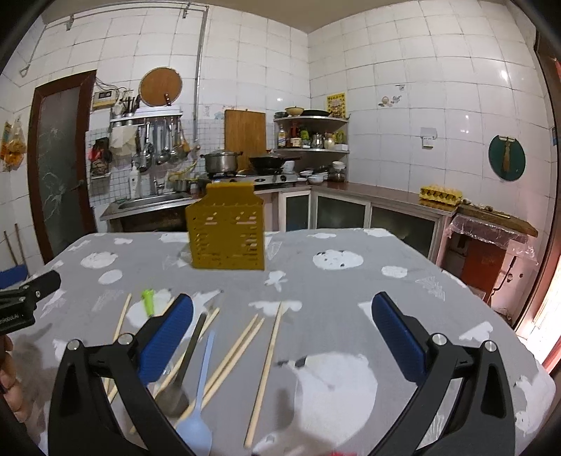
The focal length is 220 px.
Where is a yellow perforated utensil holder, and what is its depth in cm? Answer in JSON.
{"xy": [224, 223], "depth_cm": 39.4}
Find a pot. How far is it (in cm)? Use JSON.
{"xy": [219, 160], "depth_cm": 140.1}
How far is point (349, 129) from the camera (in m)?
1.915
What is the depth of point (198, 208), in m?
0.384
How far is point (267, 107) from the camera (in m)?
1.900
